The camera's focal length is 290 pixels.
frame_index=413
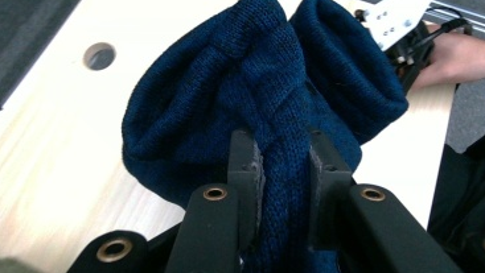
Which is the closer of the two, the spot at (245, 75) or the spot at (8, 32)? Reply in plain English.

Closer: the spot at (245, 75)

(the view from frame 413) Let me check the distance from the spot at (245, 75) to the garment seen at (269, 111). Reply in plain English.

2 cm

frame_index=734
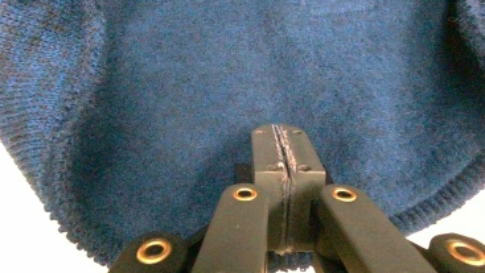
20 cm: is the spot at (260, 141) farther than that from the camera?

nope

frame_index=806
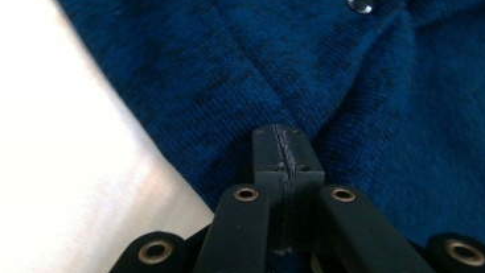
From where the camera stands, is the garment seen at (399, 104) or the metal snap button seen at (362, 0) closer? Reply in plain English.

The garment, it seems.

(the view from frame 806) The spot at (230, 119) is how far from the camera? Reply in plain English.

The spot at (230, 119) sits about 10 cm away.

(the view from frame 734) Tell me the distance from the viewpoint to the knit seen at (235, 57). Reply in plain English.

Roughly 11 cm from the viewpoint.

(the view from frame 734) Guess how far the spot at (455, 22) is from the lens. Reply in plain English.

It's 12 cm away.

